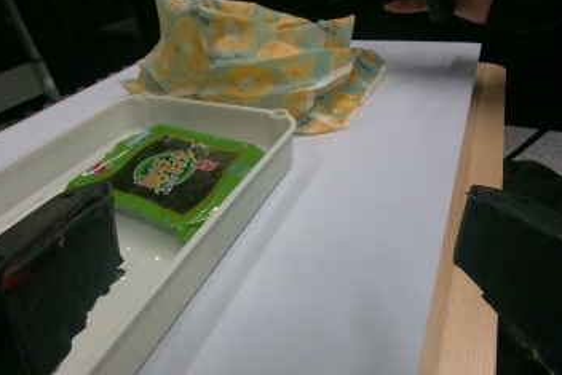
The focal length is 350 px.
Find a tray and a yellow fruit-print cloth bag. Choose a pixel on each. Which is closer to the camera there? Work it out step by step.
Tray: at (134, 313), depth ≈ 16.0 cm
Yellow fruit-print cloth bag: at (240, 53), depth ≈ 32.0 cm
Comparison: 16.0 < 32.0
Answer: tray
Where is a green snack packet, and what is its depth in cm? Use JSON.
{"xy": [174, 169], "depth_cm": 27.7}
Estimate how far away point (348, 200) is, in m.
0.261
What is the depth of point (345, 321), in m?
0.185
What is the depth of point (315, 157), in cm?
31.0
